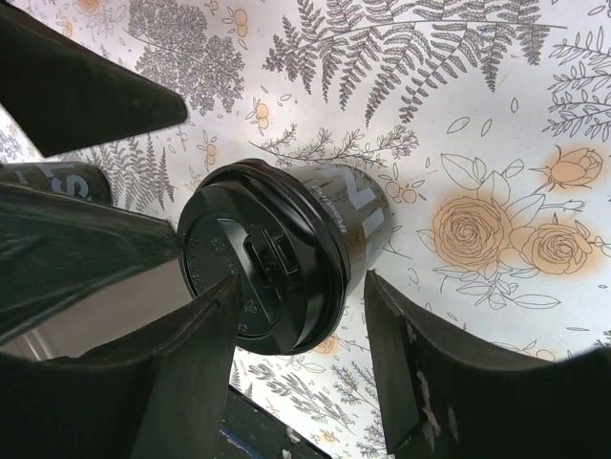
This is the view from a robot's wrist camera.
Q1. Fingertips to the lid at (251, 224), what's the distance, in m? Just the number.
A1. 0.030

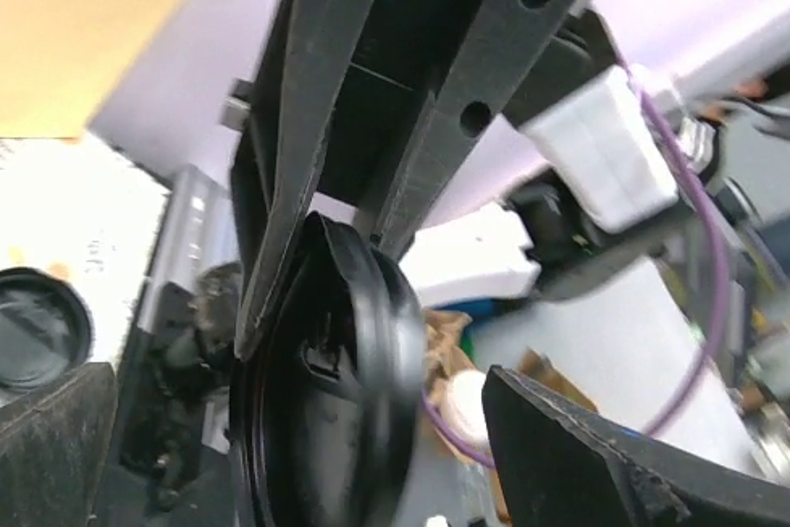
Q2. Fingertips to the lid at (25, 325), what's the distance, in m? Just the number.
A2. 0.368

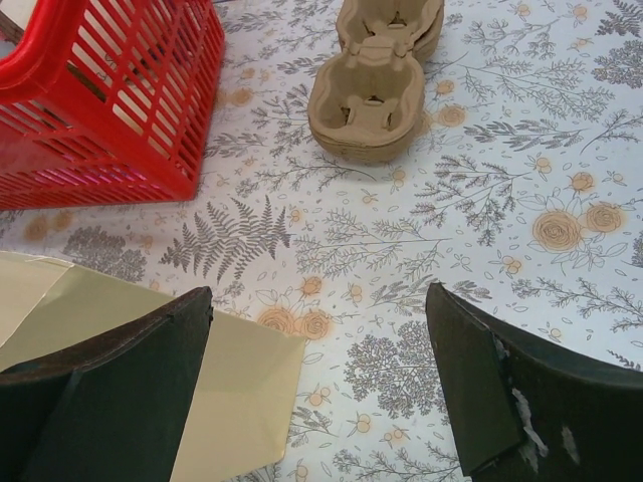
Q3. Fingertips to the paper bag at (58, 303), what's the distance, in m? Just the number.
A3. 0.091

